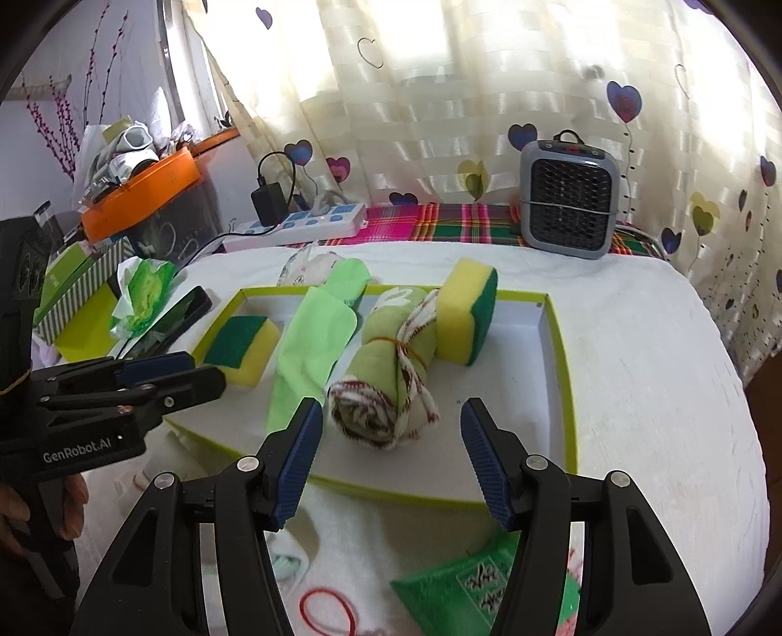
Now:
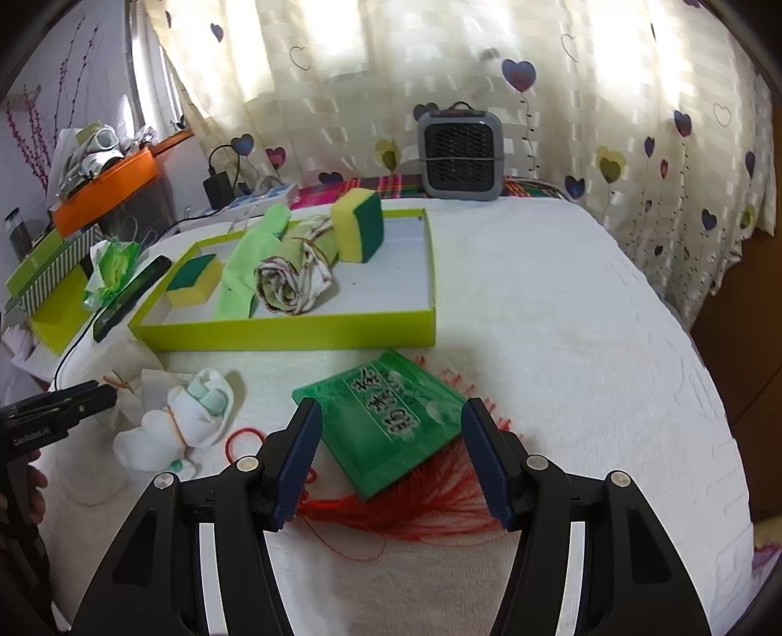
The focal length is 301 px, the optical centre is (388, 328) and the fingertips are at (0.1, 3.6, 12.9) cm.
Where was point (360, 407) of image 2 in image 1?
[472, 606]
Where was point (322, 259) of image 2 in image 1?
[422, 375]
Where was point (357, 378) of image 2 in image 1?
[472, 575]
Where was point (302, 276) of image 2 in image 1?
[400, 412]
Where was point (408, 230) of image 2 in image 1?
[521, 315]
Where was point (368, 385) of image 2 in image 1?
[484, 583]
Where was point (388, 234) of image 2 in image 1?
[496, 318]
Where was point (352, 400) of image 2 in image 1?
[463, 598]
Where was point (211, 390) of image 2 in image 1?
[281, 558]
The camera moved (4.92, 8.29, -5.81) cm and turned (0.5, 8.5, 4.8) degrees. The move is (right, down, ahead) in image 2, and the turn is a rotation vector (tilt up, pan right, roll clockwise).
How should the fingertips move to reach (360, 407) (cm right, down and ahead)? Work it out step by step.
In image 1: (472, 606)
Lens distortion: too large to triangulate
Depth ≈ 14.9 cm
Right of the camera = (x - centre x) × depth / focal length = (360 - 388) × 14.9 / 301 = -1.4 cm
Down from the camera = (y - centre y) × depth / focal length = (407 - 328) × 14.9 / 301 = 3.9 cm
From the fingertips = (right, down, depth) - fingertips = (-1.4, 3.9, 14.9) - (0.1, 3.6, 12.9) = (-1.5, 0.3, 2.0) cm
Between the fingers? no
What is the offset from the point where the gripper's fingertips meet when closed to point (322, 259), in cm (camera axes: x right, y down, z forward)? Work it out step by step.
In image 1: (422, 375)
Lens distortion: small
With the camera's turn undone = (422, 375) rotated by (-0.5, -8.5, -4.8) degrees = (381, 376)
Shift in y = 376 - 259 = 117 px
Pixels from centre = 376 - 328 = 48 px
Depth = (focal length × move down - pixels from centre × move ahead) / shift = (301 × 8.29 - 48 × (-5.81)) / 117 = (2495.29 - (-278.88)) / 117 = 2774.17 / 117 = 23.7 cm
Right of the camera ≈ -5.4 cm
Down from the camera ≈ -5.6 cm
From the fingertips = (right, down, depth) - fingertips = (-5.4, -5.6, 23.7) - (0.1, 3.6, 12.9) = (-5.5, -9.2, 10.8) cm
Between the fingers? no
